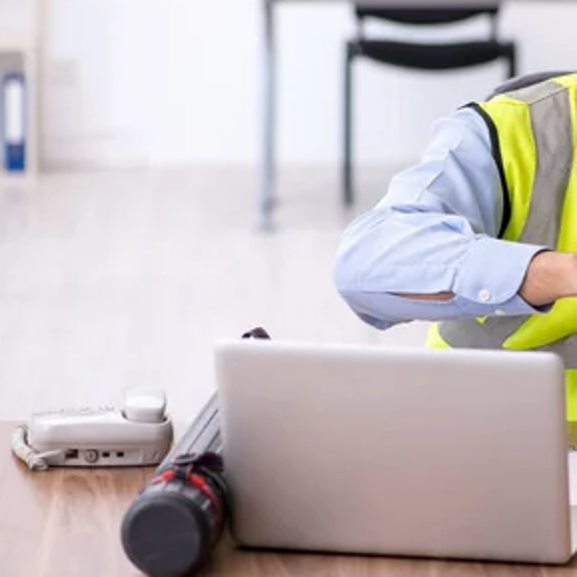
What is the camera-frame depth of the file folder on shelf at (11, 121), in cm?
659.8
